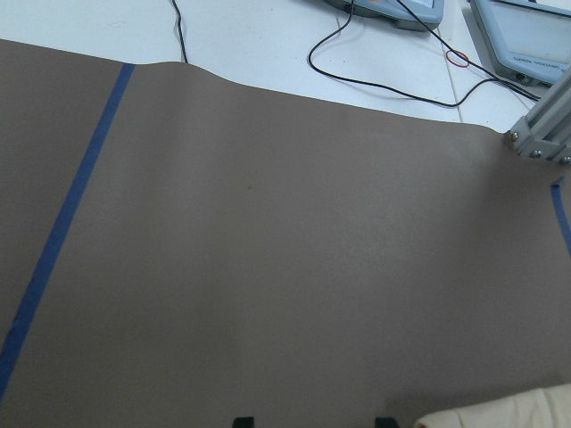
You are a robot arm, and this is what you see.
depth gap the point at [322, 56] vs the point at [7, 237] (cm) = 34
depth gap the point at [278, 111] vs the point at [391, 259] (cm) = 6
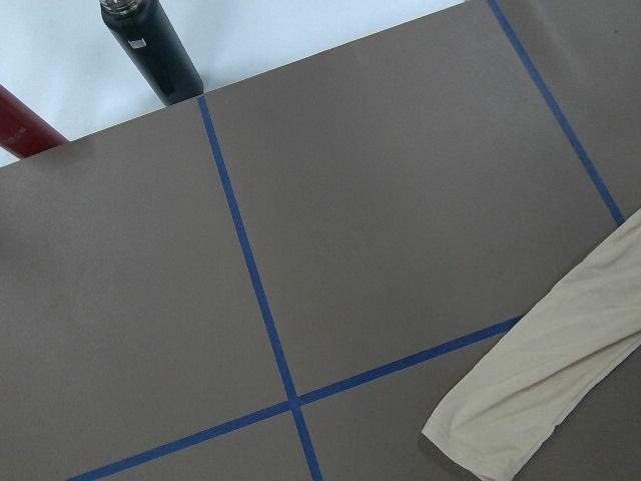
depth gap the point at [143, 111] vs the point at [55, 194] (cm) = 14
